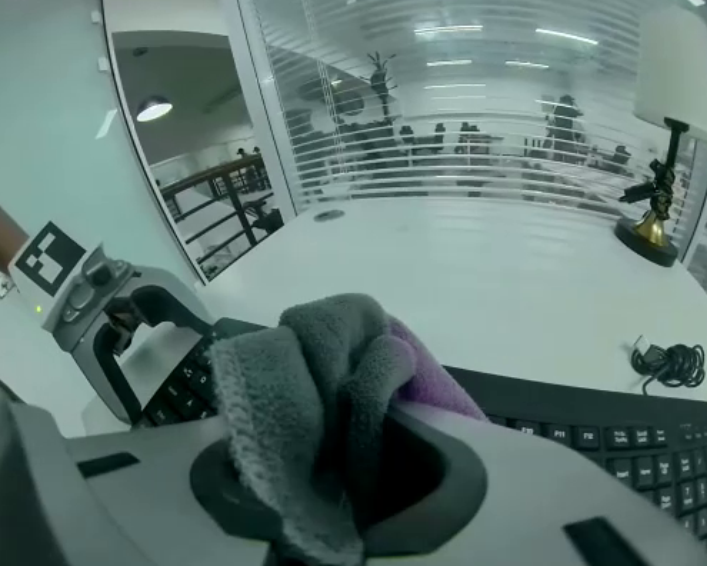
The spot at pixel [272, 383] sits 6.5 cm from the camera.
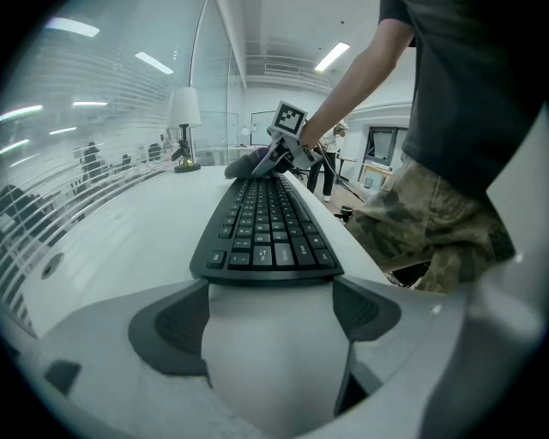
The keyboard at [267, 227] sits 14.8 cm from the camera.
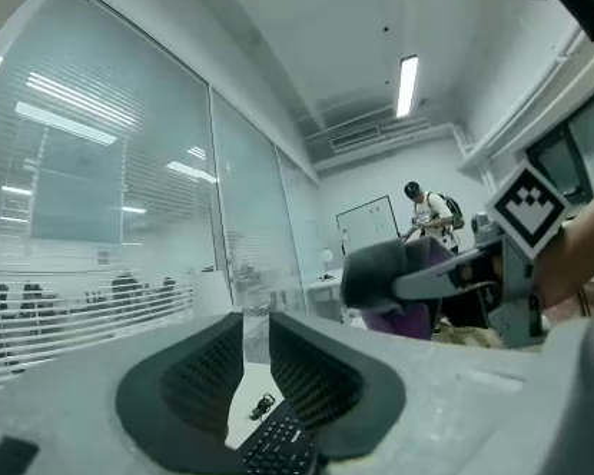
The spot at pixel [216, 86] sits 122.9 cm from the camera.
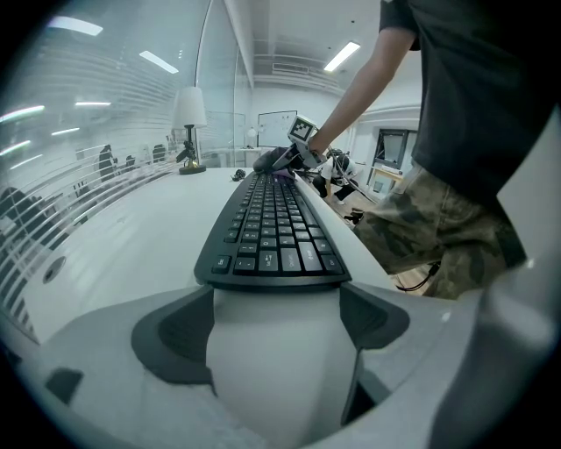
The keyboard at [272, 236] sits 14.0 cm from the camera.
